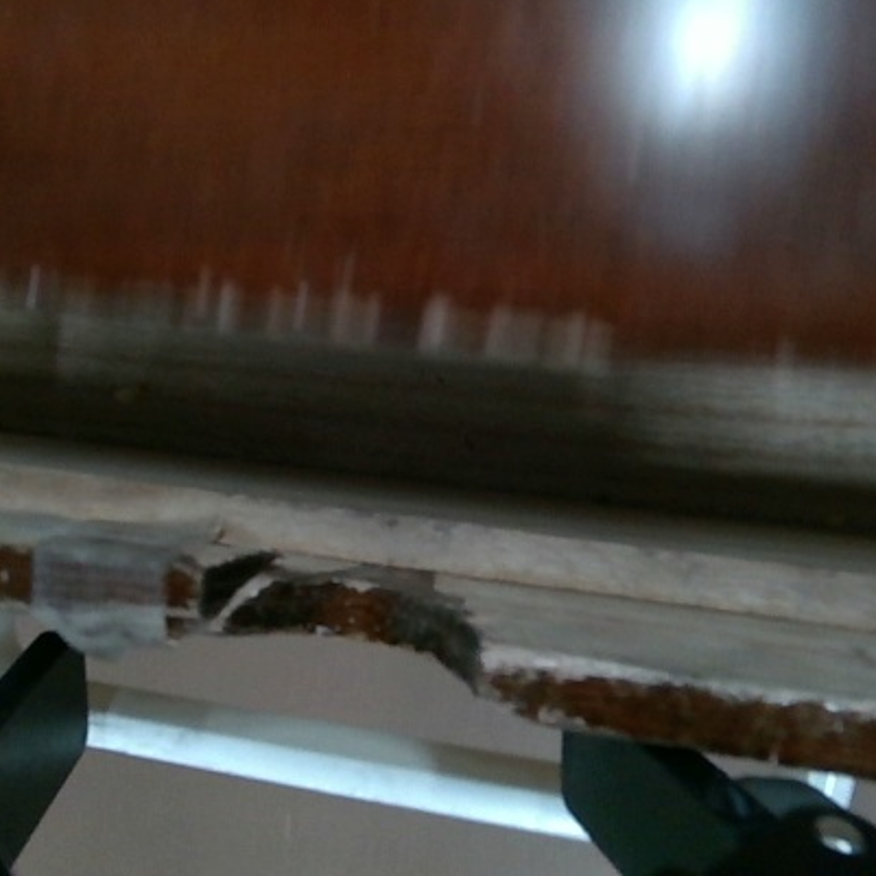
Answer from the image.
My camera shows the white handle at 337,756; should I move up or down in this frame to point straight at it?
It's down.

